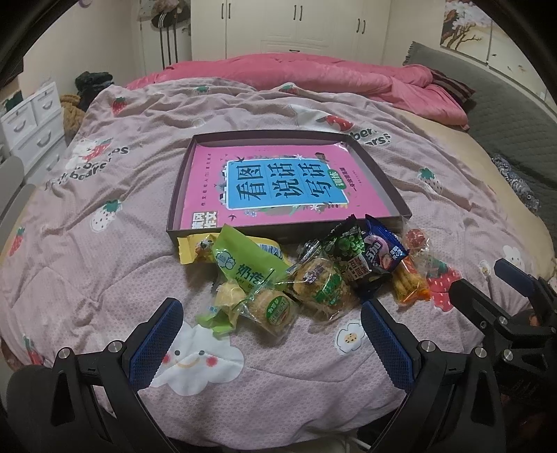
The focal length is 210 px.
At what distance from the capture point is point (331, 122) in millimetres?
420

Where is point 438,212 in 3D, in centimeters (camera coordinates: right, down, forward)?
(27.5, -4.3, 28.1)

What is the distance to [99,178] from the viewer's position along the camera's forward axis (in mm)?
275

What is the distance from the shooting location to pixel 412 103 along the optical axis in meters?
0.76

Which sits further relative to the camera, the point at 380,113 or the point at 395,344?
the point at 380,113

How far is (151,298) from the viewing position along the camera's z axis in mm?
179

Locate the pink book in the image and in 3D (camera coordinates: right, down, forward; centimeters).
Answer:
(279, 185), at (0.7, -7.5, 29.6)

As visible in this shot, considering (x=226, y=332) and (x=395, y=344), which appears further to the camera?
(x=226, y=332)

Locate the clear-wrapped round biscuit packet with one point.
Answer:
[275, 308]

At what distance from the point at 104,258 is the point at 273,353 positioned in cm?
21.5

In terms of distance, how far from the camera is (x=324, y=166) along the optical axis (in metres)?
0.34

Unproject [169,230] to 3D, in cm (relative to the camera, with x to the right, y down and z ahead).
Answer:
(-10.5, -0.8, 19.7)

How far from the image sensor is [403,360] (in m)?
0.06

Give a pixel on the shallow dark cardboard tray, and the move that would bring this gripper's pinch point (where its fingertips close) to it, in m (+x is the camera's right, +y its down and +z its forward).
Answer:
(174, 206), offset (-0.116, -0.073, 0.099)

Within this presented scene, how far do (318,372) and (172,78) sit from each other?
3.168ft

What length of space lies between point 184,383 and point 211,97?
603mm

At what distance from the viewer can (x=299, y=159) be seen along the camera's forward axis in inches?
13.60

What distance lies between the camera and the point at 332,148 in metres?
0.37

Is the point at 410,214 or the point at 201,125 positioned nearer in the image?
the point at 410,214

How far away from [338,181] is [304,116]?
22.3cm
